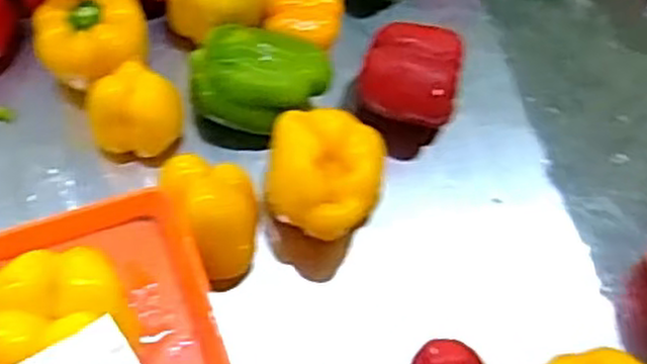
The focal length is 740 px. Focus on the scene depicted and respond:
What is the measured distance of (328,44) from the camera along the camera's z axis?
691 millimetres

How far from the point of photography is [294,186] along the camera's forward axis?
583 millimetres

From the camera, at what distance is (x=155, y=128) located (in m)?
0.632

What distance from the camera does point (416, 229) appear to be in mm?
692

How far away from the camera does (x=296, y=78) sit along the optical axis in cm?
63.3

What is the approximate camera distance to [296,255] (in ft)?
2.199

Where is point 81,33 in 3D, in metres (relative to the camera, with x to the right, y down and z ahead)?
(-0.214, -0.130, 0.620)

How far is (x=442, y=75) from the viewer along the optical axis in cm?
63.7

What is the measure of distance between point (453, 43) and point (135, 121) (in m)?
0.282

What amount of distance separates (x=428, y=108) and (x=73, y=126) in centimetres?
32.4

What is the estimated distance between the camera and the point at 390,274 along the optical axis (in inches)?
26.98

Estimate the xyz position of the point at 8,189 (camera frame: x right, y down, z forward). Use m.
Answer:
(-0.286, 0.008, 0.640)

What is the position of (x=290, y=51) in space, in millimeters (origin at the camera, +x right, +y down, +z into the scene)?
(-30, -115, 642)

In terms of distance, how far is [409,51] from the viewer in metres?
0.644
